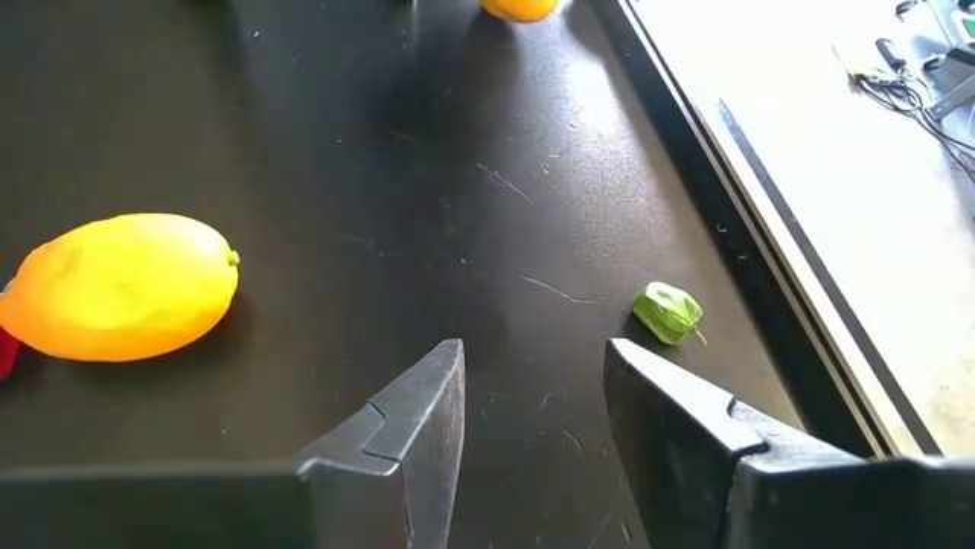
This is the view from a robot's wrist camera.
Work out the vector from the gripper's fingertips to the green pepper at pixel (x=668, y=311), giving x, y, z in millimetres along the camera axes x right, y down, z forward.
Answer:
(87, 1, 172)
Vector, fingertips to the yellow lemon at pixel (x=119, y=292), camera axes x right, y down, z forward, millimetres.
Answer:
(-149, -13, 70)
